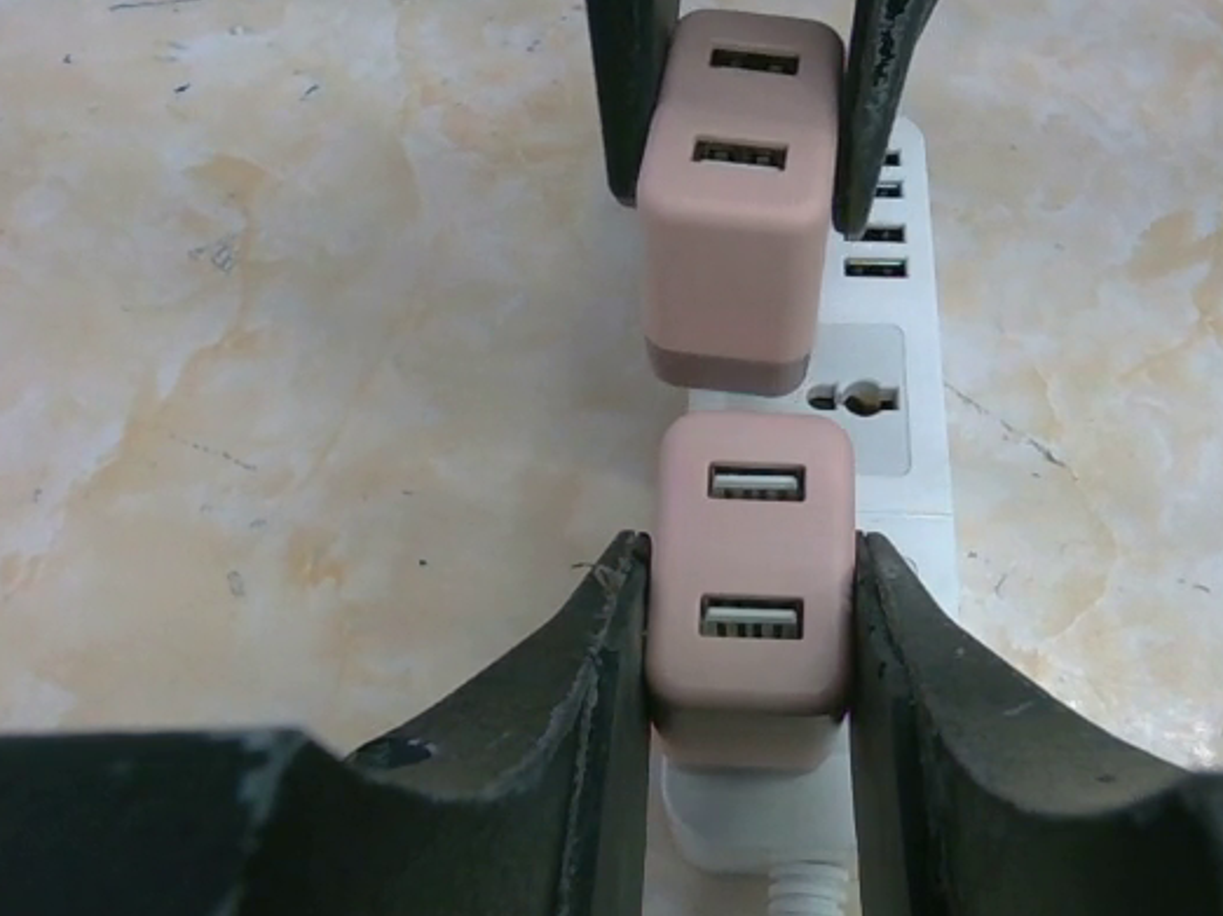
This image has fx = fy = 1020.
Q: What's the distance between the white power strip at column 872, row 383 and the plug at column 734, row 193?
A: About 7.0 centimetres
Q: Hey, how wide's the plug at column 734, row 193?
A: About 2.5 centimetres
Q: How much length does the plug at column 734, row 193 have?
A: About 5.4 centimetres
